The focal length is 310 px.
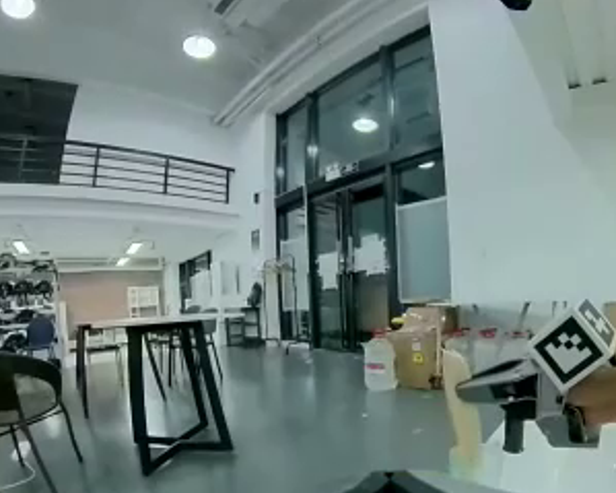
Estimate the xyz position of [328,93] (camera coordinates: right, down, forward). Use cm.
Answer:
(28.7, -274.8, 556.3)

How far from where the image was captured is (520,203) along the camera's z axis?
255.7cm

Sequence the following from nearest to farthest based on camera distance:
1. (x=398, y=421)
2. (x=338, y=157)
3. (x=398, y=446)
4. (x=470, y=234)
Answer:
(x=398, y=446), (x=398, y=421), (x=470, y=234), (x=338, y=157)

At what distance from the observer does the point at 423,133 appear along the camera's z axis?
396.2cm

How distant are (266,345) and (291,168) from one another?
11.253ft

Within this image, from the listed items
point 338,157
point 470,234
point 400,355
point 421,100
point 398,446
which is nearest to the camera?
point 398,446

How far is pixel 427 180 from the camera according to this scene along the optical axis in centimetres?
390.5

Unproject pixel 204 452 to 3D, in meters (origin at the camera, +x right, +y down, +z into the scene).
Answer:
(-0.629, 1.101, 1.497)

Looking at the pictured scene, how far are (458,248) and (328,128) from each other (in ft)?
11.28

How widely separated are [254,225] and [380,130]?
118.43 inches

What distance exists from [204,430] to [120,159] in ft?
18.32

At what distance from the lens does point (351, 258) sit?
15.299ft

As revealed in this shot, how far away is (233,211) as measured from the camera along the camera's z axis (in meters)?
6.86

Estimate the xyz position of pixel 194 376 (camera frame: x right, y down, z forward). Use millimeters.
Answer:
(-763, 803, 1901)

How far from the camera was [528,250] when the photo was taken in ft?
8.02

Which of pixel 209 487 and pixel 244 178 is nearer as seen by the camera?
pixel 209 487

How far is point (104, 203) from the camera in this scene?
5.27 m

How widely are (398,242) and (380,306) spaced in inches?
36.52

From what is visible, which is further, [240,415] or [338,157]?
[338,157]

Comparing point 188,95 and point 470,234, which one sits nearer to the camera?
point 470,234

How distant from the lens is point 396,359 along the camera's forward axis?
2557 mm

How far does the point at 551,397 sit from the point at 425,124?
4.32 m

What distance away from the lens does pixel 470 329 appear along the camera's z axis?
2549mm
